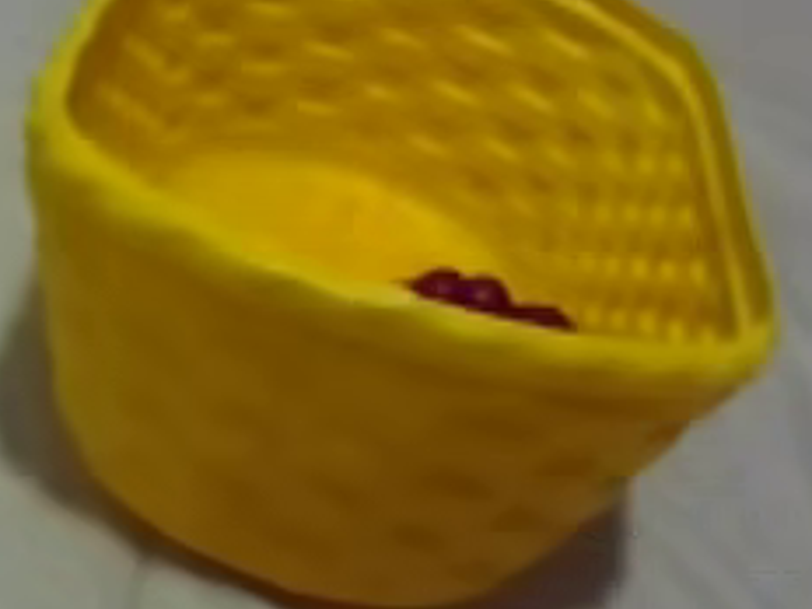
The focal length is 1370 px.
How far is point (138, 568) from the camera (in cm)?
33.9
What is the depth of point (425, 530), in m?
0.311
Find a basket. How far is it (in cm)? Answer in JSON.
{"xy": [411, 400], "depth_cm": 27.5}
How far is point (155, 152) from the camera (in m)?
0.428
